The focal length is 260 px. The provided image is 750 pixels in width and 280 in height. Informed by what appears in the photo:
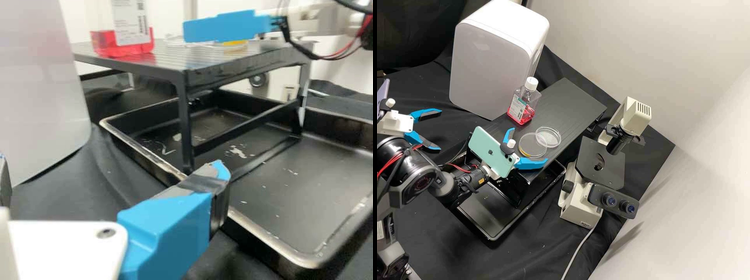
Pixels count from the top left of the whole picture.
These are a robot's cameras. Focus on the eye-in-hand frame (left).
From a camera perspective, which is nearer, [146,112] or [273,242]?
[273,242]

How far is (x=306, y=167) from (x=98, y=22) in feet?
1.131

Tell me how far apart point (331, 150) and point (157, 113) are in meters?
0.306

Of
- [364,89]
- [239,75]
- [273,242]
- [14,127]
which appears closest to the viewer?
[273,242]

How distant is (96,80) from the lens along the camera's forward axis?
81.2 cm

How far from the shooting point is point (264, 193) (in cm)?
31.7

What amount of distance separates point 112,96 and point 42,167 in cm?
36.7

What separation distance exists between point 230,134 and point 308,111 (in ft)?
0.655

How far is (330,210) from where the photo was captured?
285 mm

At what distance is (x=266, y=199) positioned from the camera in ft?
1.003

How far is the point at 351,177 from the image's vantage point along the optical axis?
0.335 meters

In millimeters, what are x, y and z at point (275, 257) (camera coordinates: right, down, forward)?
(69, 89, 201)

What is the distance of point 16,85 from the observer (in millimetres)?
342

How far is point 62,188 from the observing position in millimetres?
352

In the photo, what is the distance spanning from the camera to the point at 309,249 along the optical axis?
24.2cm

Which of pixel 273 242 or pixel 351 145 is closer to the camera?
pixel 273 242

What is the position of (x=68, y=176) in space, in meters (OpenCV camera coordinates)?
(-0.167, 0.052, 0.377)
